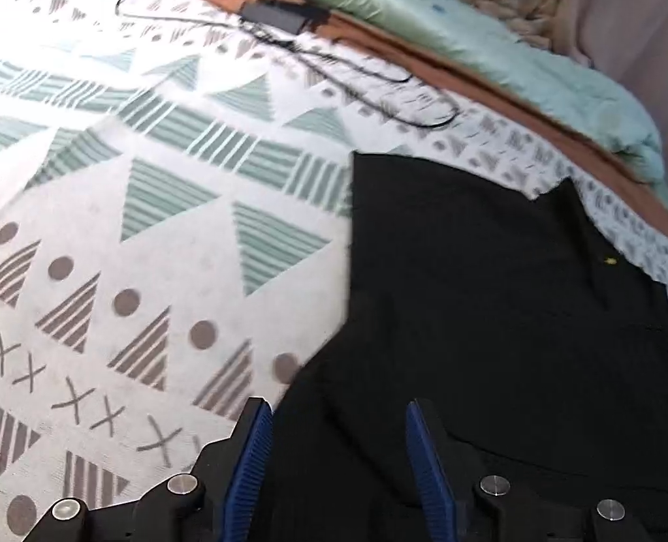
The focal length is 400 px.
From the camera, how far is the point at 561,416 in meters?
0.212

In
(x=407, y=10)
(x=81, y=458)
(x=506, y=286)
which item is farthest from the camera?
(x=407, y=10)

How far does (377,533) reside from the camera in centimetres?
13.5

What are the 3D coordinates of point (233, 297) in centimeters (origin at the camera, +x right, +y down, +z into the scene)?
(-5.3, 1.3, 20.6)

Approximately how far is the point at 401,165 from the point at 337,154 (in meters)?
0.053

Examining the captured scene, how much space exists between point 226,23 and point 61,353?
0.445 metres

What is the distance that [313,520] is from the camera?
12.9 centimetres

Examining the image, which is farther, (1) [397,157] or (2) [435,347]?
(1) [397,157]

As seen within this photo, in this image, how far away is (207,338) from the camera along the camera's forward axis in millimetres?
185

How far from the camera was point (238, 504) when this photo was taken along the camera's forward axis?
0.069m

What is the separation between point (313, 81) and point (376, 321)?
294 mm

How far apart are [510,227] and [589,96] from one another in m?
0.796

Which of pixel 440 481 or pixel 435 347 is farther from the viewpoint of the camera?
pixel 435 347

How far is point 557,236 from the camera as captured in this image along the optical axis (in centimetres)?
34.0

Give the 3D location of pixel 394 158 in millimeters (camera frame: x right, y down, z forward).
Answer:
(50, -94, 324)

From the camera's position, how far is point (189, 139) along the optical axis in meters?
0.271

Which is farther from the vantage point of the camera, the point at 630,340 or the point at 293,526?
the point at 630,340

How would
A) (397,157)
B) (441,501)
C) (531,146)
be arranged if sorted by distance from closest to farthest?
(441,501)
(397,157)
(531,146)

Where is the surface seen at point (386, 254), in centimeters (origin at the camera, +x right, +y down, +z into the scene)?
(3.2, -1.0, 24.3)

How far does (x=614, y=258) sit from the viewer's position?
40.2 cm

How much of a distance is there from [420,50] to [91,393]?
0.671 m

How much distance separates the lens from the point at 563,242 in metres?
0.340

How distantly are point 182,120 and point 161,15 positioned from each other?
259mm
